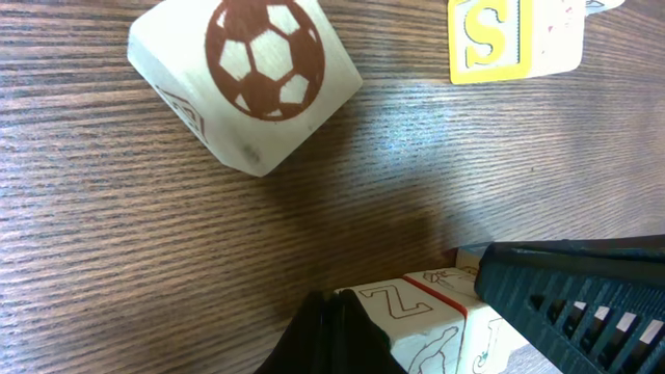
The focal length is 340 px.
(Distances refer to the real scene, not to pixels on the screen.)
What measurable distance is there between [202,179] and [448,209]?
0.312 ft

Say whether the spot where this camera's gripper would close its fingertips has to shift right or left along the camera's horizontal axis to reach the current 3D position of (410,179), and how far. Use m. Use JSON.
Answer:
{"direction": "right", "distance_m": 0.029}

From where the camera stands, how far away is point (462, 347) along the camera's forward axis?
0.10 m

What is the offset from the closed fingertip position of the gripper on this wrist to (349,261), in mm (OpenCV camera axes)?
(6, -9, 18)

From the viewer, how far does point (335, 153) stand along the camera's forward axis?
0.339ft

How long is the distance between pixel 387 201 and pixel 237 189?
5.3cm

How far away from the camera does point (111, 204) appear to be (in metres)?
0.07

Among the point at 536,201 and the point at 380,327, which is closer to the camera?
the point at 380,327

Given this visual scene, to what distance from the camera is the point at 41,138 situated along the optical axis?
2.62 inches

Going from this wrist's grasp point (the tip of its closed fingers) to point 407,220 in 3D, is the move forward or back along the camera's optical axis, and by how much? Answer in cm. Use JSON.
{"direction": "forward", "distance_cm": 3.0}

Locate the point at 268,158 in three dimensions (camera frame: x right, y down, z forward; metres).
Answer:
(-0.012, -0.005, 0.060)

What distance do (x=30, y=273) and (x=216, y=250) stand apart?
3.8 centimetres

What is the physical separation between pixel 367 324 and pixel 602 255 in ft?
0.23

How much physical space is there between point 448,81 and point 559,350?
0.306 ft

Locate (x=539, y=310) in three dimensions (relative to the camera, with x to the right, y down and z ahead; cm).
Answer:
(6.1, 3.6, 9.9)

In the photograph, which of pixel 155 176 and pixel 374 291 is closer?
pixel 155 176

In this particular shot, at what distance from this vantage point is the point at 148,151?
7.7 cm

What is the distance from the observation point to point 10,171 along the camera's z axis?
0.07 metres

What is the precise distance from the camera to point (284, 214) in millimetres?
98

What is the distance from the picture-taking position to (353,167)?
10.8 centimetres

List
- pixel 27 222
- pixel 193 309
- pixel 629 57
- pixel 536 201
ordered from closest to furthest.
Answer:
1. pixel 27 222
2. pixel 193 309
3. pixel 536 201
4. pixel 629 57

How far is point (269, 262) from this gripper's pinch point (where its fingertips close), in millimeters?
22

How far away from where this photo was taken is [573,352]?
0.308 feet

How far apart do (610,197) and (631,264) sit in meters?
0.17

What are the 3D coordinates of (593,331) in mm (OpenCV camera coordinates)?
(74, 41, 96)

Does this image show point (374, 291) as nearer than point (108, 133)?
No

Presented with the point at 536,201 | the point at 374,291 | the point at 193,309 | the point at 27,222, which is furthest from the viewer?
the point at 536,201
